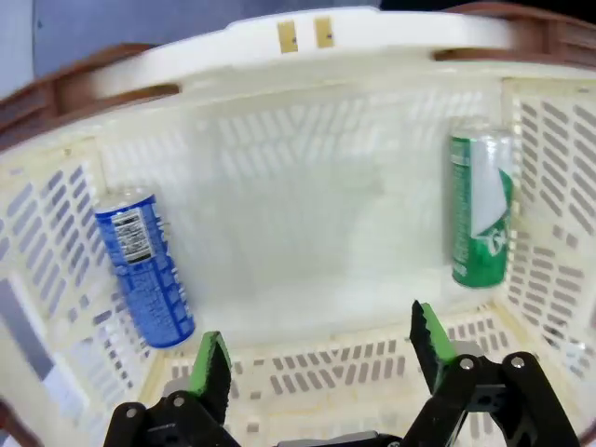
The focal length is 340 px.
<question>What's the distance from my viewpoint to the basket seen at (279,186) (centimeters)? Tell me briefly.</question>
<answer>Maybe 27.3 cm.</answer>
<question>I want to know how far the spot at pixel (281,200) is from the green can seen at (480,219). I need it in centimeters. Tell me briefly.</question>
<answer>17.3 cm or so.</answer>
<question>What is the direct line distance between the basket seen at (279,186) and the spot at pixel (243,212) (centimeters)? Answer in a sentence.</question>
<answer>I'd say 3.7 cm.</answer>
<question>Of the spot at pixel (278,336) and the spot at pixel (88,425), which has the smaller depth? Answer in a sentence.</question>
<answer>The spot at pixel (88,425) is closer.</answer>
